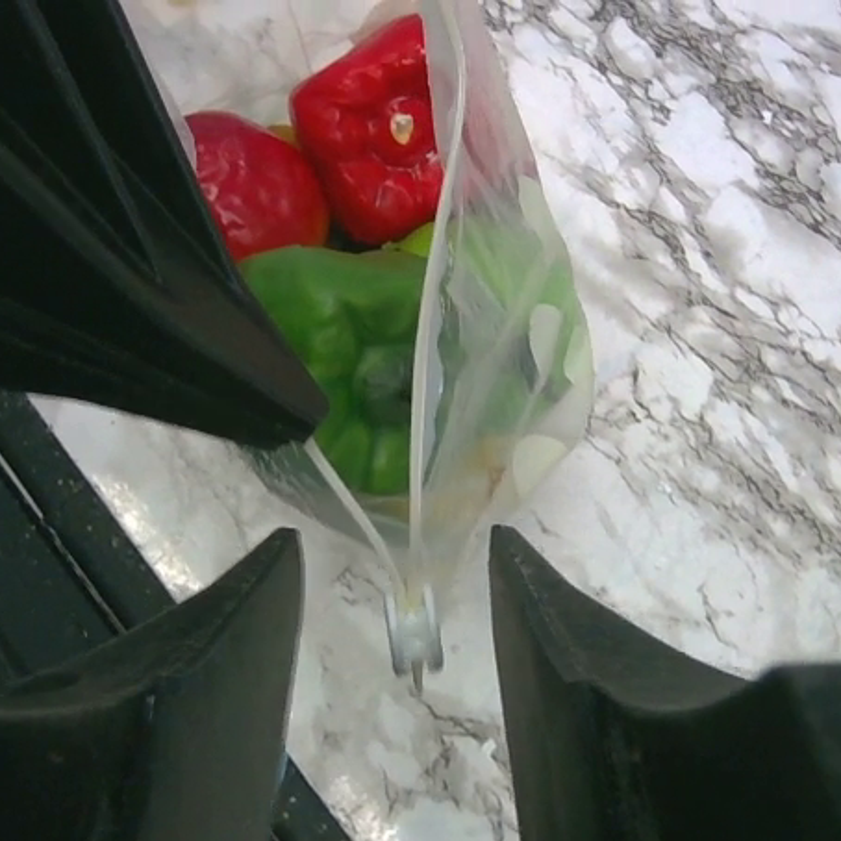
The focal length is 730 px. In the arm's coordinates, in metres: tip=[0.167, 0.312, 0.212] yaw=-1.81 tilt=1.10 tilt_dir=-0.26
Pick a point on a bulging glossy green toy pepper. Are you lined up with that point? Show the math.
Bulging glossy green toy pepper: at (358, 369)
Where the gripper would land if it went straight down: (399, 585)
Offset right in the picture ≈ -0.009 m
Offset up in the picture ≈ 0.049 m
Picture right, in the arm's axes = (cos(yaw), sin(yaw)) = (cos(-1.81), sin(-1.81)) = (-0.237, -0.972)
Picture up, in the arm's axes = (-sin(yaw), cos(yaw)) = (0.972, -0.237)
Move = offset right × picture right + offset up × picture up = -0.009 × (-0.237, -0.972) + 0.049 × (0.972, -0.237) = (0.050, -0.003) m
New position = tip + move = (0.167, 0.312) + (0.050, -0.003) = (0.217, 0.309) m
Distance to move = √(0.050² + (-0.003)²) = 0.050 m
Lined up (within 0.02 m)? 0.050 ≥ 0.02, so no
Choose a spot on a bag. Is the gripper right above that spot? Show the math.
Bag: at (223, 41)
Where the gripper would land if it went straight down: (399, 585)
Offset right in the picture ≈ -0.094 m
Offset up in the picture ≈ 0.292 m
Picture right, in the arm's axes = (cos(yaw), sin(yaw)) = (cos(-1.81), sin(-1.81)) = (-0.237, -0.972)
Picture up, in the arm's axes = (-sin(yaw), cos(yaw)) = (0.972, -0.237)
Move = offset right × picture right + offset up × picture up = -0.094 × (-0.237, -0.972) + 0.292 × (0.972, -0.237) = (0.306, 0.022) m
New position = tip + move = (0.167, 0.312) + (0.306, 0.022) = (0.473, 0.334) m
Distance to move = √(0.306² + 0.022²) = 0.307 m
Lined up (within 0.02 m)? 0.307 ≥ 0.02, so no
